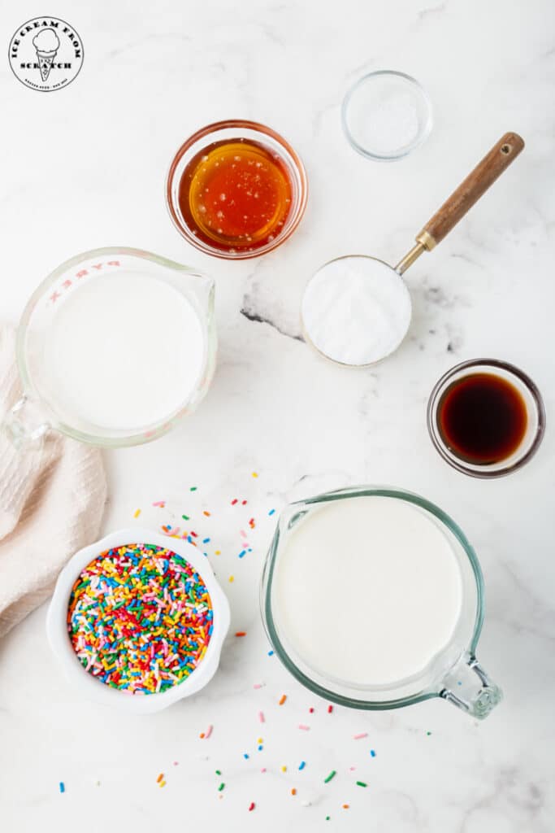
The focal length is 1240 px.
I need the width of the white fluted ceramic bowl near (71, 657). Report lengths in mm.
117 mm

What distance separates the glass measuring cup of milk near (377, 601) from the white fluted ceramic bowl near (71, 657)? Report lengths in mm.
202 mm

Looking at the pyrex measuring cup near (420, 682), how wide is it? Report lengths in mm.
131 mm

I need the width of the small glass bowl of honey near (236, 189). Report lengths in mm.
92 mm

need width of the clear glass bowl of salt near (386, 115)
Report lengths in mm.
61 mm

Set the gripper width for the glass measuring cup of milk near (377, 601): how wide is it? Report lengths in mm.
133 mm

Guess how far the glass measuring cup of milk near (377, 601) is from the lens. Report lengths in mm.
743 mm

